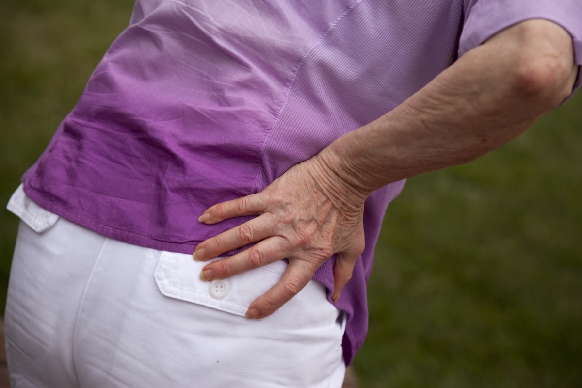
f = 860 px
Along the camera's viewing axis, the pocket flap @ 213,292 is 75.7 centimetres out.
